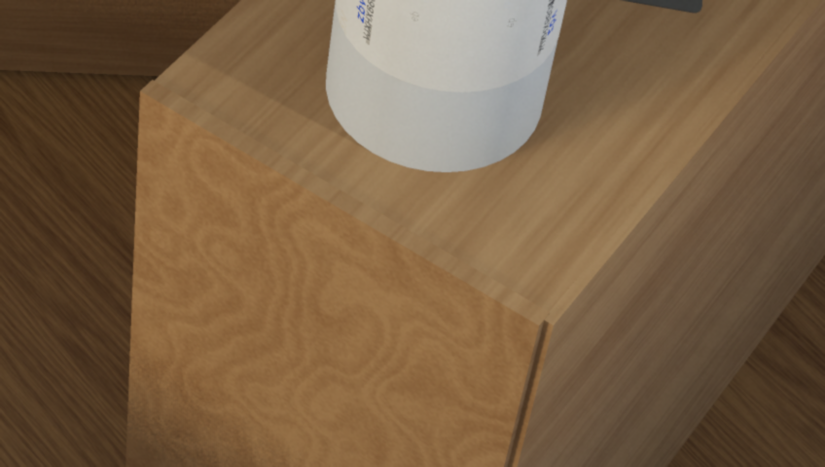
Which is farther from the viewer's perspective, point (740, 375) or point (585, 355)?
point (740, 375)

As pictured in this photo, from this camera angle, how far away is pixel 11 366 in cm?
113.8

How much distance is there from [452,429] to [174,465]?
6.78 inches

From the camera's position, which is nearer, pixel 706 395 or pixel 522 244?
pixel 522 244

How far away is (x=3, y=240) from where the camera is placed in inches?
46.62

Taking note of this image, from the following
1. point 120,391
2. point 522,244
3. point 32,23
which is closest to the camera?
point 522,244

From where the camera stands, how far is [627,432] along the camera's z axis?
39.66 inches

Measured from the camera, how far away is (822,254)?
4.036 ft

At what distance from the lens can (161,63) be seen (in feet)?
4.110

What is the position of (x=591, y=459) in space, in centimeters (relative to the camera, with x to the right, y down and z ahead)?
(7.1, 8.9, 96.7)

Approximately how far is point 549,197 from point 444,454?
106mm

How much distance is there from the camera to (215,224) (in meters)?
0.859

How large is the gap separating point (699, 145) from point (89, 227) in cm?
43.3

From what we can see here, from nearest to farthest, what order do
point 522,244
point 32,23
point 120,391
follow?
point 522,244 → point 120,391 → point 32,23

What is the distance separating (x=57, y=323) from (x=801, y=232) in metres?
0.351

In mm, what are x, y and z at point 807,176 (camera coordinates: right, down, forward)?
(173, -25, 1070)

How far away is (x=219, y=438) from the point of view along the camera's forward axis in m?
0.951

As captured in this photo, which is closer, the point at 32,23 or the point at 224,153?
the point at 224,153

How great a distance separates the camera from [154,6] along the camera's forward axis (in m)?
1.221

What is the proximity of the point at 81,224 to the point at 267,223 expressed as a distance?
0.373 meters

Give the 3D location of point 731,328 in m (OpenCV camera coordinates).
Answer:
(0.143, 0.043, 1.100)

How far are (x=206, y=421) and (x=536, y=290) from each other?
0.200 metres

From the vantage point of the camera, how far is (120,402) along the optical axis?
113.2 cm
